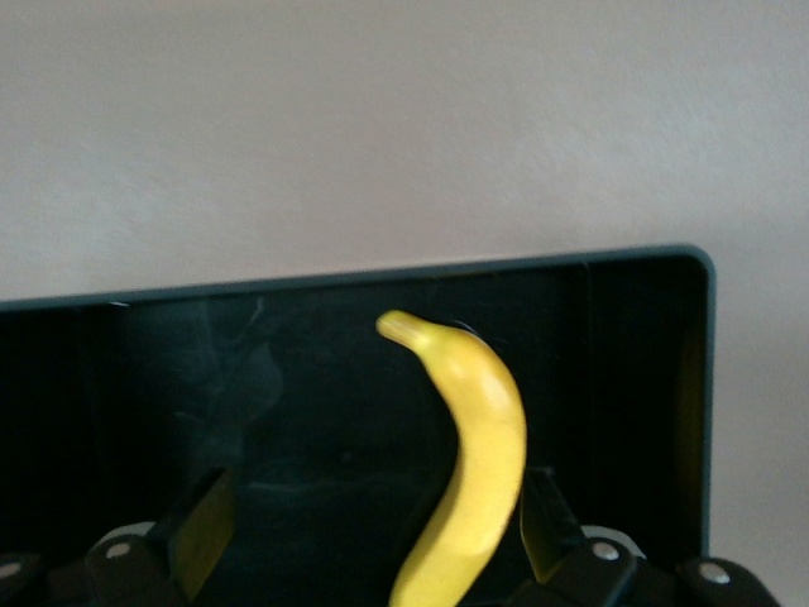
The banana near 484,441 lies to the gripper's right.
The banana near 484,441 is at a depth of 25.7 cm.
